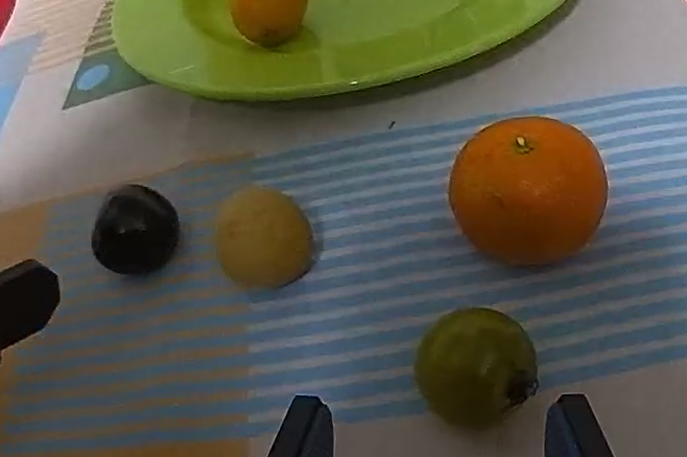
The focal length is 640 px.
Question: Determine whether the green fruit is wider than 6 cm.
[1] Yes [2] No
Answer: [2]

